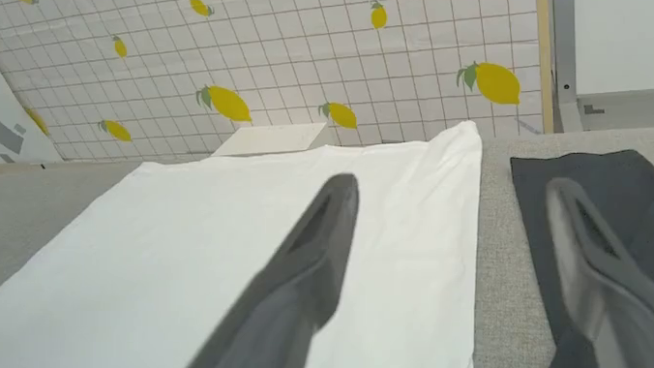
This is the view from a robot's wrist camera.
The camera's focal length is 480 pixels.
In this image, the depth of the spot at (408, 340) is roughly 25.2 cm.
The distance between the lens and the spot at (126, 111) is 118.0 cm.
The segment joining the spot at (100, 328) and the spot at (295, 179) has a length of 17.0 cm.
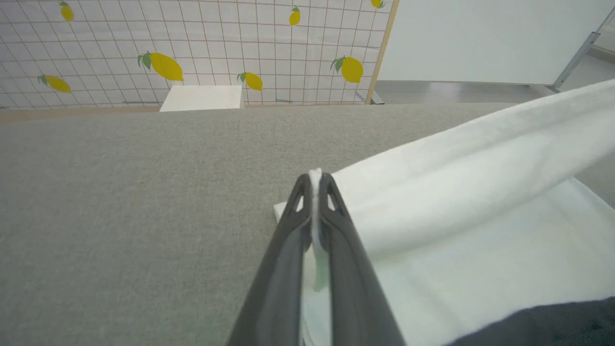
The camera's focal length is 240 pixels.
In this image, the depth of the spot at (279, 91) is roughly 79.2 cm.
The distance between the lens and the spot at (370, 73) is 78.7 cm.
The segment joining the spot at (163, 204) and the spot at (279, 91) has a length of 65.7 cm.
